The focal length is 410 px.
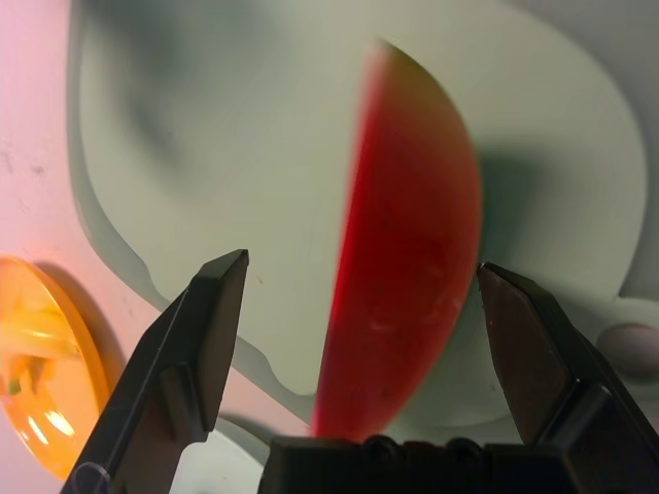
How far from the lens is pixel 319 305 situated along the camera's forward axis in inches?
7.54

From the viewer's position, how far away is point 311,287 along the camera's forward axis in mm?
192

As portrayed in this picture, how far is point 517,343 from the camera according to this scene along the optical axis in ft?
0.319

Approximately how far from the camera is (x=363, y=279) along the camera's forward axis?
0.315 feet

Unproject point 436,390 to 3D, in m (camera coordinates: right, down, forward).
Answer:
(0.043, 0.057, 0.162)

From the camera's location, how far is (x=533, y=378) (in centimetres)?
8.8

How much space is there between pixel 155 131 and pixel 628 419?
0.253m

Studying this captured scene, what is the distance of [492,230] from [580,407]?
7.7 cm

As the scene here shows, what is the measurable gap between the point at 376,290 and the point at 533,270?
7.0 cm

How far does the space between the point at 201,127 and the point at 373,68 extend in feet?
0.345

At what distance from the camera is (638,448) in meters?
0.065

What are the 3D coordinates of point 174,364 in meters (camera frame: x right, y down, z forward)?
(-0.030, 0.022, 0.078)

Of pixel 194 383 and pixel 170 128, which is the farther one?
pixel 170 128

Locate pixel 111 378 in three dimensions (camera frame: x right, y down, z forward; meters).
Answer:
(-0.180, 0.107, 0.334)

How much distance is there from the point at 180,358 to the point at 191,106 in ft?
0.590

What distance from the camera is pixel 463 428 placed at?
159 millimetres

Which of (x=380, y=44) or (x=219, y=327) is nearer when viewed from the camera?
(x=219, y=327)

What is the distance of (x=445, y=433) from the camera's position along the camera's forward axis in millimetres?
164

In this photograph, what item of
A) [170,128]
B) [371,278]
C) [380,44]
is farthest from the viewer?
[170,128]

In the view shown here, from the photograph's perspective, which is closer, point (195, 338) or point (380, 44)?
point (195, 338)

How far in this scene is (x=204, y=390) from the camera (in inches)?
3.35

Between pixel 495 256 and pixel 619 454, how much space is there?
0.269ft

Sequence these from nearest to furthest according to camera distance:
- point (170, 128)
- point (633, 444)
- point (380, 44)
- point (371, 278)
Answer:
1. point (633, 444)
2. point (371, 278)
3. point (380, 44)
4. point (170, 128)
